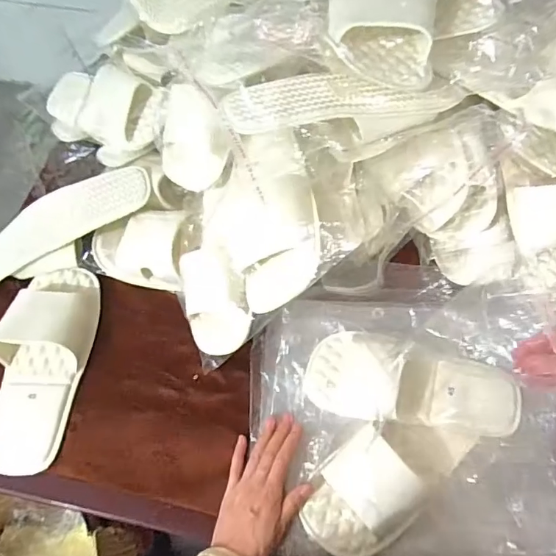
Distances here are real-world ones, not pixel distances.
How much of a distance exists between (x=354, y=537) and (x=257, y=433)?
0.515 feet

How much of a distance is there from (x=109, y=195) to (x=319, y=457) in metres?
0.46

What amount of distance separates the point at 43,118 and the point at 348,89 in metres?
0.59

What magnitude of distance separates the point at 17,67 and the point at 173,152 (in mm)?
1790

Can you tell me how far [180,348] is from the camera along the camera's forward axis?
616mm

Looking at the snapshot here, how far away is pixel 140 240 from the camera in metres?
0.64

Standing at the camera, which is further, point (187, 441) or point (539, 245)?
point (187, 441)

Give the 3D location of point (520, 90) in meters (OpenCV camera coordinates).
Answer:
(0.265, -0.205, 0.476)

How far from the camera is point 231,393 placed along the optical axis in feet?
1.91

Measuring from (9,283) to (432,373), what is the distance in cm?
59.2

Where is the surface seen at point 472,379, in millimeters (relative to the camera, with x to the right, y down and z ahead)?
(233, 122, 528)

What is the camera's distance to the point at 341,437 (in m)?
0.53

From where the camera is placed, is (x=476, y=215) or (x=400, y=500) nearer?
(x=400, y=500)

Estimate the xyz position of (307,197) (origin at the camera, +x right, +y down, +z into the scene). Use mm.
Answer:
(35, -94, 527)

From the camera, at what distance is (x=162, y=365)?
2.010 ft

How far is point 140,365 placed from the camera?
24.28 inches

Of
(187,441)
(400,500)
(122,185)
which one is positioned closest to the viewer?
(400,500)

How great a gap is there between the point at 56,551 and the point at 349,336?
0.97 m

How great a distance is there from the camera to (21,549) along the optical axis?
3.531 feet

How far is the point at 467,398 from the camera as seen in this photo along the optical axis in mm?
523

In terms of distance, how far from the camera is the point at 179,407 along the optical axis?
59.8cm

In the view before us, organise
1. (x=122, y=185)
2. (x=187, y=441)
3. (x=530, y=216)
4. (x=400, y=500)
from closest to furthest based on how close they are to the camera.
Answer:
(x=400, y=500), (x=530, y=216), (x=187, y=441), (x=122, y=185)

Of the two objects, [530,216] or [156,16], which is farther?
[156,16]
